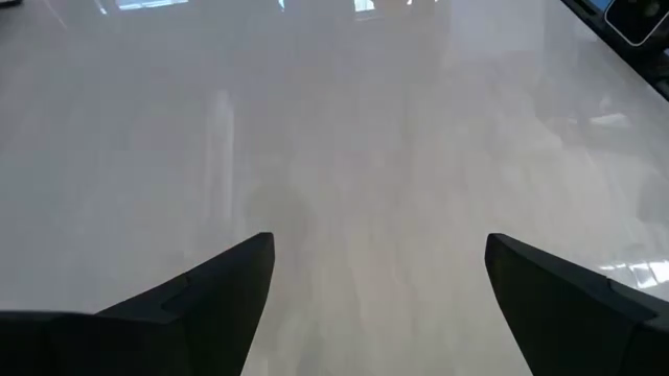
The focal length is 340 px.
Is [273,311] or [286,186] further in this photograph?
[286,186]

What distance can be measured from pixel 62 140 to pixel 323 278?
203mm

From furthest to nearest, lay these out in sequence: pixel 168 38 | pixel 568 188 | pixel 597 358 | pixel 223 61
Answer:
pixel 168 38 → pixel 223 61 → pixel 568 188 → pixel 597 358

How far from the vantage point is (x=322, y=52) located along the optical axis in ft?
0.866

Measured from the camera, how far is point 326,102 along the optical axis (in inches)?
9.10

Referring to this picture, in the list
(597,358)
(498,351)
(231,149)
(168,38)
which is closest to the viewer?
(597,358)

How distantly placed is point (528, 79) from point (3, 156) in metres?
0.355

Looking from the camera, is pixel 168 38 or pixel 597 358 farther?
pixel 168 38

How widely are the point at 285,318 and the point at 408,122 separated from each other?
138mm

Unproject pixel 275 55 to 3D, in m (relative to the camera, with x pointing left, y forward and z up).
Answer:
(0.049, 0.266, 0.107)

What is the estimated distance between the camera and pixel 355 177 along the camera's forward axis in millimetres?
194

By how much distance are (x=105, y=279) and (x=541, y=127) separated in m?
0.259

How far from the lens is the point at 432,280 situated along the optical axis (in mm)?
158

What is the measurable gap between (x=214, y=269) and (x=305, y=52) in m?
0.226

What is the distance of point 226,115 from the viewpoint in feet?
0.754

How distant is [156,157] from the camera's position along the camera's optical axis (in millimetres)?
211

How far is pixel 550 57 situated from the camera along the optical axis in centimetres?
24.6

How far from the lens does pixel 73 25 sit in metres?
0.311

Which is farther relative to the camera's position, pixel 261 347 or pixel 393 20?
pixel 393 20

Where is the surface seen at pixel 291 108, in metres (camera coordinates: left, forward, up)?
(0.032, 0.230, 0.057)

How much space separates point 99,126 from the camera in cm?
23.0

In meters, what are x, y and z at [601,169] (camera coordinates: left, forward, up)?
(-0.148, 0.188, 0.012)

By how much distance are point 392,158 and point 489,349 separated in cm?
10.9
